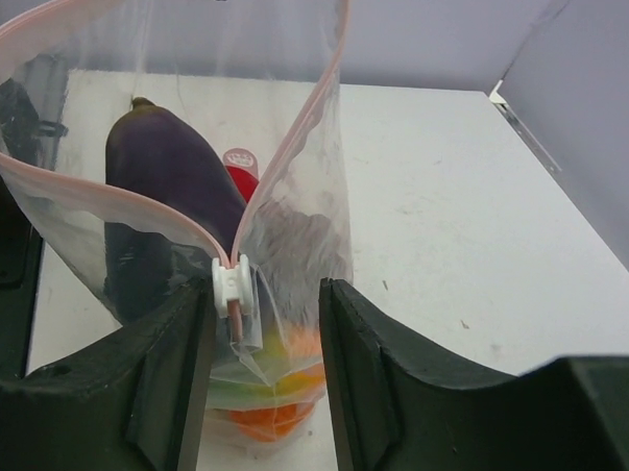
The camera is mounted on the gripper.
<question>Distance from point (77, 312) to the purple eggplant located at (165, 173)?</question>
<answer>It's about 27.0 cm.</answer>
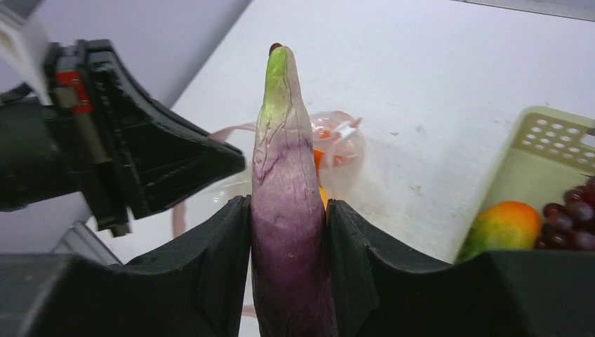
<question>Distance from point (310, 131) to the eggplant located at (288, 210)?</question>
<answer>It's about 3.3 cm.</answer>
